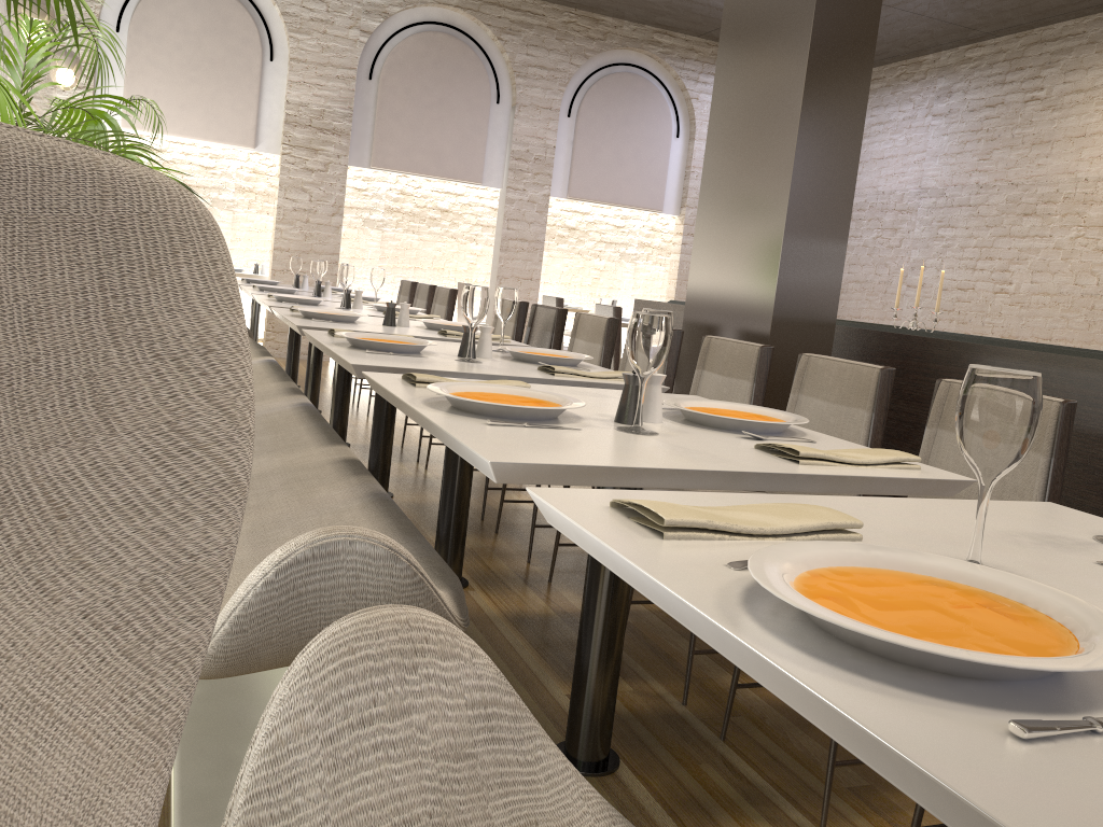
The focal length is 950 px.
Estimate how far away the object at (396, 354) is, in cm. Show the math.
Edge pixels: (366, 352), (420, 354)
True size ~ 16.0 cm
Size in the image = sqrt((420 - 366)**2 + (354 - 352)**2) = 54 px
Distance from the camera = focal length * true size / size in the image = 950 * 16.0 / 54 = 281.5 cm
